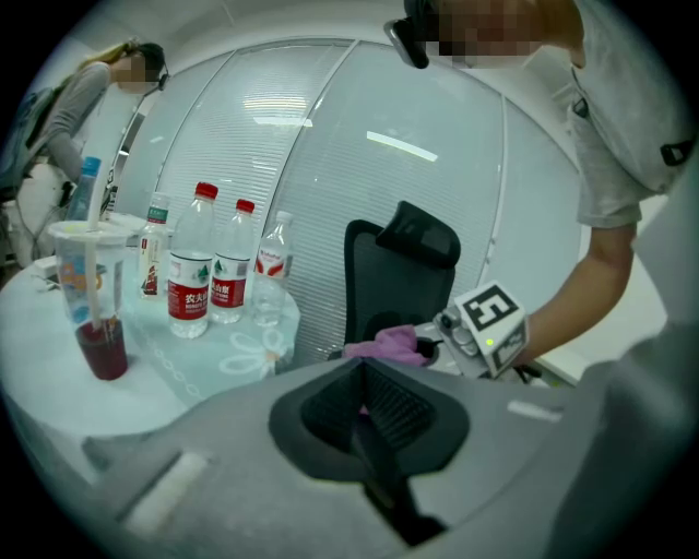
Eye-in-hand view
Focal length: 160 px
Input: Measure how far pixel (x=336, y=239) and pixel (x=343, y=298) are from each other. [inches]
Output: 10.9
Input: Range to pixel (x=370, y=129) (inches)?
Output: 25.9
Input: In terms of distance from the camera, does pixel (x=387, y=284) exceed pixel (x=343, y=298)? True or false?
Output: False.
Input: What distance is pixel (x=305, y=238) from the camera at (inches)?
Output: 28.9
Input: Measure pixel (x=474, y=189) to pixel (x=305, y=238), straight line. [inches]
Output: 35.7
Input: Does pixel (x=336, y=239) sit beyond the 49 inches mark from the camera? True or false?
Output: False.
